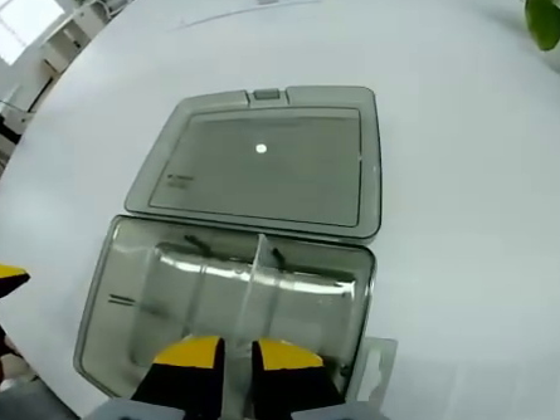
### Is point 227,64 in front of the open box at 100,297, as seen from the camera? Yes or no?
no

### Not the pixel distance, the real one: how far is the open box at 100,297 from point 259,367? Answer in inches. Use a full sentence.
As the crow flies, the open box at 100,297 to point 259,367 is 4.9 inches.

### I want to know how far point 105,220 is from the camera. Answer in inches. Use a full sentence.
The camera depth at point 105,220 is 8.7 inches.

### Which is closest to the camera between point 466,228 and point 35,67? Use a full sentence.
Out of point 466,228 and point 35,67, closest to the camera is point 466,228.

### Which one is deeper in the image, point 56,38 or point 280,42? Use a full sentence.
Between point 280,42 and point 56,38, the greater distance from the camera belongs to point 56,38.

